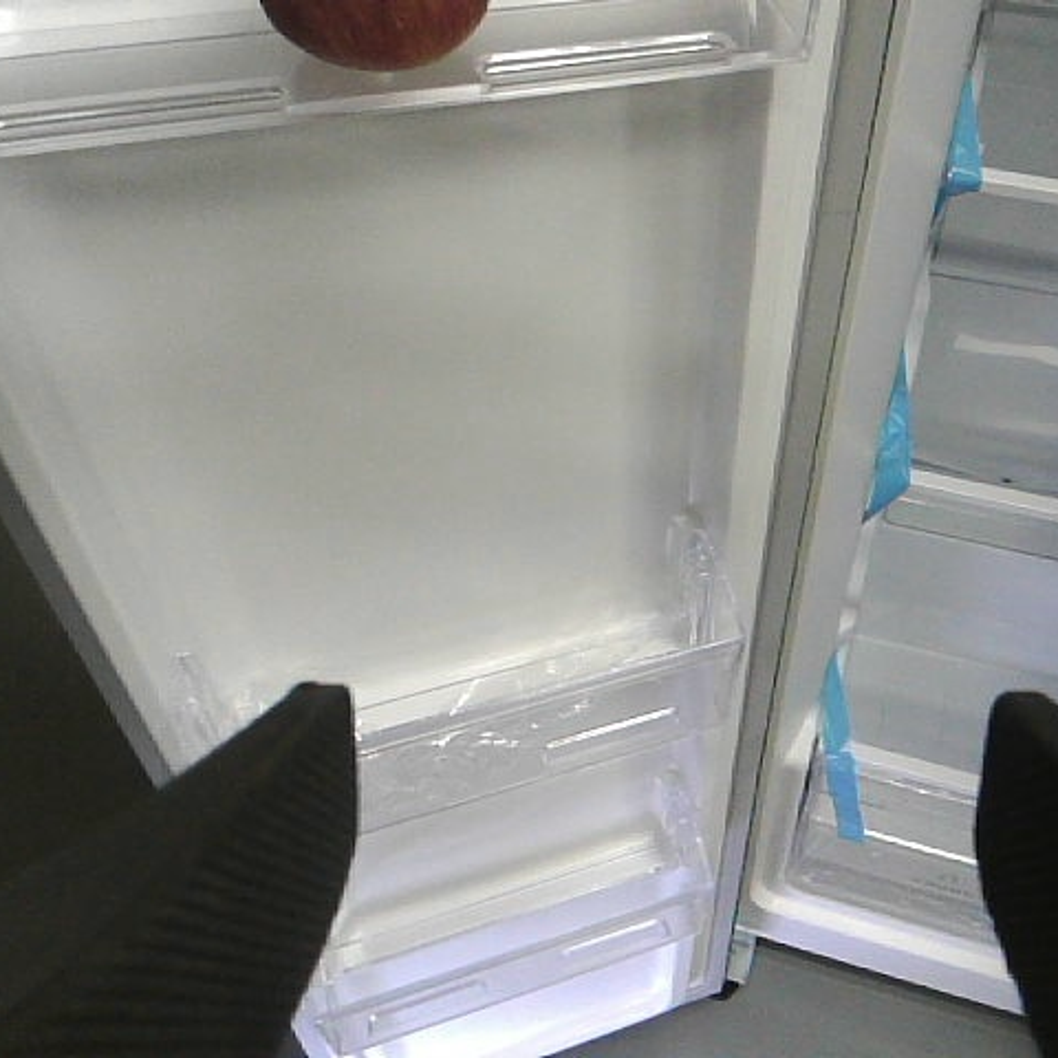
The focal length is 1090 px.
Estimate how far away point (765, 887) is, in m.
1.158
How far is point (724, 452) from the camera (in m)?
0.543
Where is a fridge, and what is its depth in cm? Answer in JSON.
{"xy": [671, 395], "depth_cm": 53.8}
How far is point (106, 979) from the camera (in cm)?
6.9
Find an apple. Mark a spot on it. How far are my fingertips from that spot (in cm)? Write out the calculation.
Where the fingertips would meet: at (678, 765), depth ≈ 12.0 cm
Apple: at (362, 34), depth ≈ 29.7 cm
Ahead = object depth - fingertip depth = 29.7 - 12.0 = 17.7 cm
Right of the fingertips ≈ -8.5 cm
Down from the fingertips ≈ -15.4 cm
Straight-line distance = √(ahead² + right² + down²) = √(17.7² + (-8.5)² + (-15.4)²) = 25.0 cm
